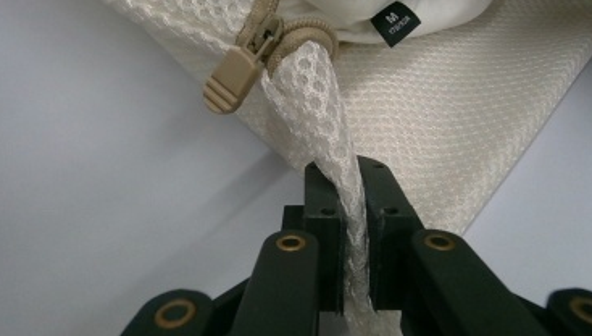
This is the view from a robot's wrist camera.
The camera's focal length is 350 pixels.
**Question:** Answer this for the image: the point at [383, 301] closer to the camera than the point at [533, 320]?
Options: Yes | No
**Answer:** No

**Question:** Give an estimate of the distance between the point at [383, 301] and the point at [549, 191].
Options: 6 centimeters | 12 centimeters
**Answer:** 12 centimeters

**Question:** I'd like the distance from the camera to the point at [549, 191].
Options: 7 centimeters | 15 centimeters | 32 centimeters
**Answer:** 15 centimeters

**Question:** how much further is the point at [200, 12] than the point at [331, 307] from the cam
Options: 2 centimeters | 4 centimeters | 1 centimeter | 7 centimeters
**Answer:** 2 centimeters

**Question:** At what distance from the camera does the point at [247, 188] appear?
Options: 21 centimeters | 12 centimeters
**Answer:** 12 centimeters

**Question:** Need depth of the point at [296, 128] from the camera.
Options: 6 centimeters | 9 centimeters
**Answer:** 9 centimeters

